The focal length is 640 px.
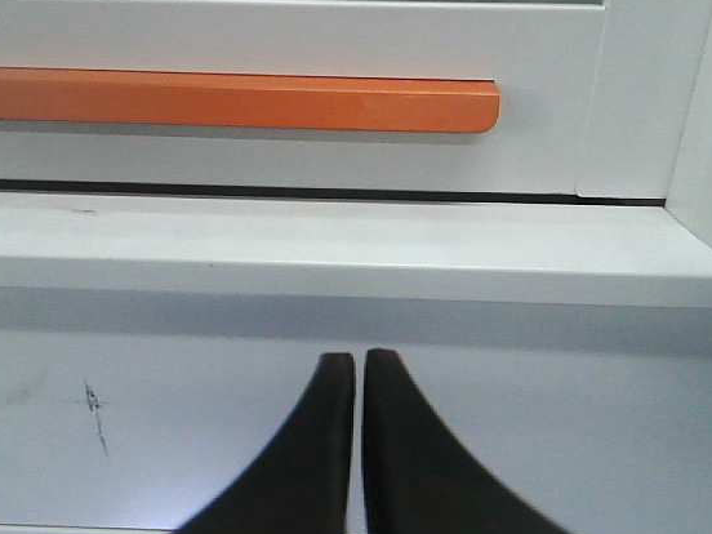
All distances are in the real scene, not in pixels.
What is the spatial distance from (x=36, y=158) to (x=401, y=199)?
208 mm

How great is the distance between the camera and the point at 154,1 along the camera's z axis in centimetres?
31.5

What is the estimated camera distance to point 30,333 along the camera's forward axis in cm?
35.6

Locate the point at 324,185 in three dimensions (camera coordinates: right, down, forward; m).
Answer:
(-0.018, -0.047, 0.366)

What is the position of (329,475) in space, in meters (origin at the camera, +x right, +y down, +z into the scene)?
(-0.003, 0.025, 0.077)

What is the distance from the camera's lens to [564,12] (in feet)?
1.031

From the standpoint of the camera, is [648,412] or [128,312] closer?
[128,312]

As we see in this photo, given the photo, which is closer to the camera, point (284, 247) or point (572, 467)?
point (284, 247)

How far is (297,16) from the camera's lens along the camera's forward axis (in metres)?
0.317

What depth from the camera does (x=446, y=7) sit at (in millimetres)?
314

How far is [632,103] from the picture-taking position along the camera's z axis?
13.41 inches

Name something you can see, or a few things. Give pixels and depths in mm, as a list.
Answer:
- white frame post [648,80]: 334 mm

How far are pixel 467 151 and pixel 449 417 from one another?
156mm

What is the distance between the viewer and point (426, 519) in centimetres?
6.7

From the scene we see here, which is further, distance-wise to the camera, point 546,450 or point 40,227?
point 546,450

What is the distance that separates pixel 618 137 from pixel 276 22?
19.5 centimetres

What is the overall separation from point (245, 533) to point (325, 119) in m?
0.280

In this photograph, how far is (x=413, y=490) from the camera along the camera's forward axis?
73 mm
